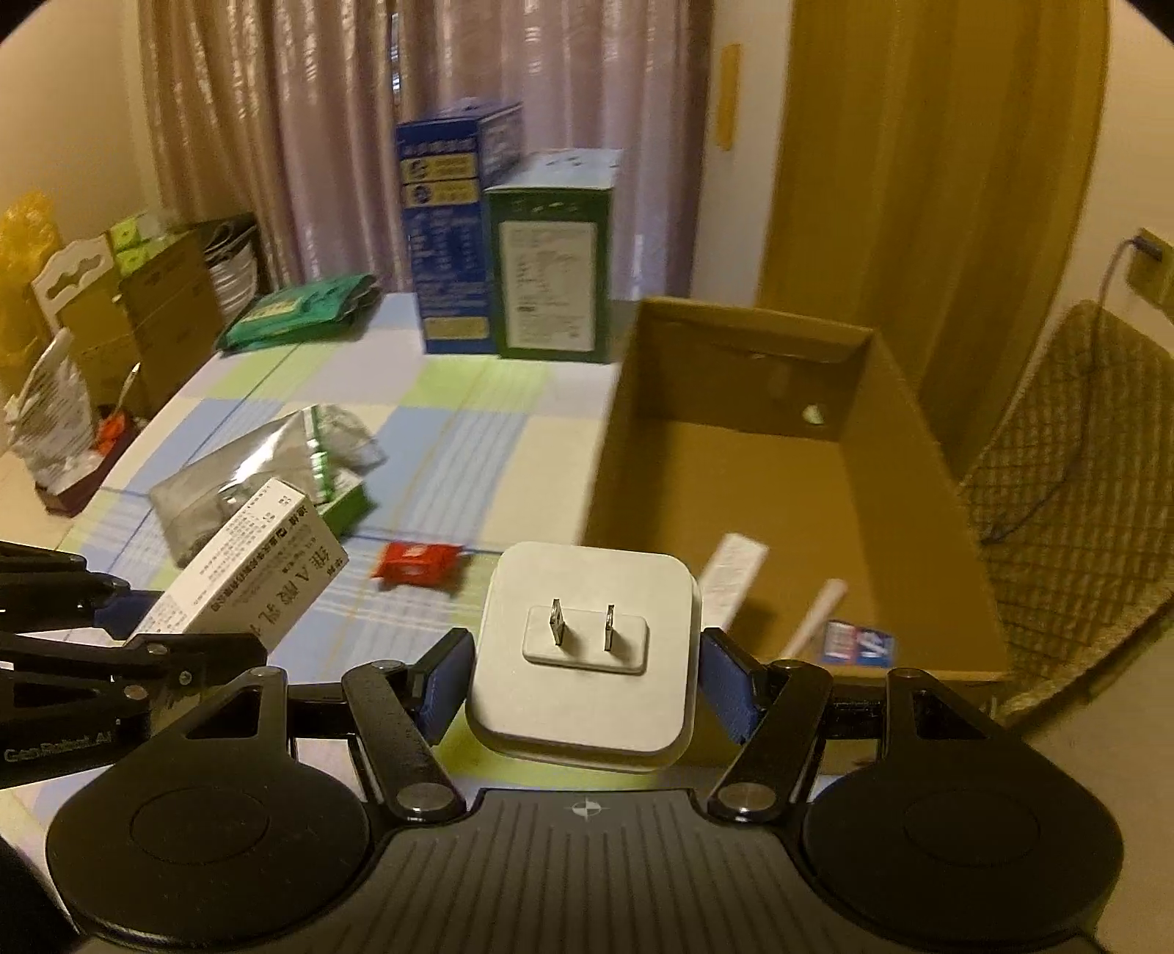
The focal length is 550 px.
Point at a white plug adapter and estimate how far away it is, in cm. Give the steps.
Pixel: (585, 674)
Opposite edges: (477, 646), (696, 667)
Size in pixels = √((696 − 477)² + (667 − 646)²) = 220 px
Actual size ≈ 4.9 cm
Depth = focal length × actual size / size in pixels = 550 × 4.9 / 220 = 12.2 cm
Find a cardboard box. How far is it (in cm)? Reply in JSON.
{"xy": [715, 445], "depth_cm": 50.9}
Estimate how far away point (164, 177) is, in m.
1.26
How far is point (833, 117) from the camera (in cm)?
50.6
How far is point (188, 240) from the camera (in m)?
1.05
